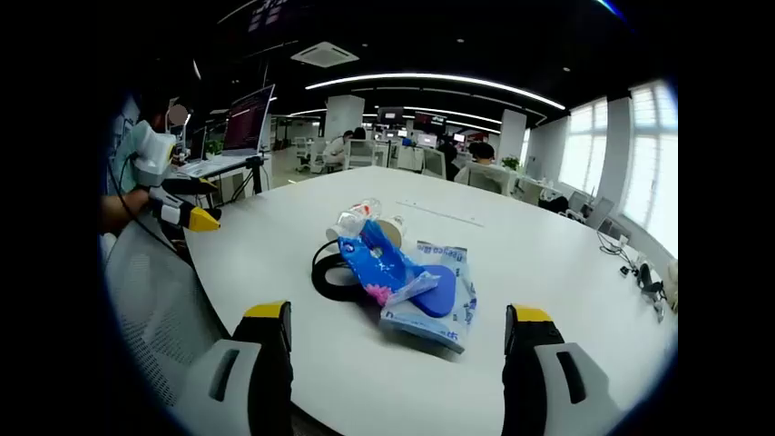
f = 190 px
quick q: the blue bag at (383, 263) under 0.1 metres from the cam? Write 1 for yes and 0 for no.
0
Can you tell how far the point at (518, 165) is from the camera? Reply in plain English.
It's roughly 3.07 metres from the lens.
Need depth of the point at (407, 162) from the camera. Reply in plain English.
That's 5.17 metres.
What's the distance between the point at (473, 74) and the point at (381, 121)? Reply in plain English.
approx 2.28 metres
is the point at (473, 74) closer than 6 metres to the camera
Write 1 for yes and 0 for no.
1
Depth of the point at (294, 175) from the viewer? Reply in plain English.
Its depth is about 3.70 metres.
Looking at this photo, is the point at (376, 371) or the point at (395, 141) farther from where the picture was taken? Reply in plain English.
Looks like the point at (395, 141).
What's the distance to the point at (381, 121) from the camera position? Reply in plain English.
The point at (381, 121) sits about 3.50 metres away.
